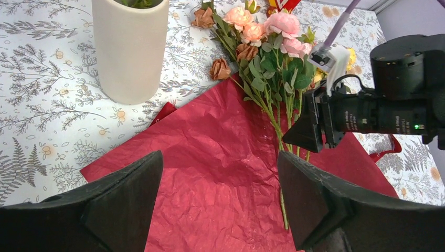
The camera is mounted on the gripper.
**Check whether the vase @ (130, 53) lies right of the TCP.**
No.

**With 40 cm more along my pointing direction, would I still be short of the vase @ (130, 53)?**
No.

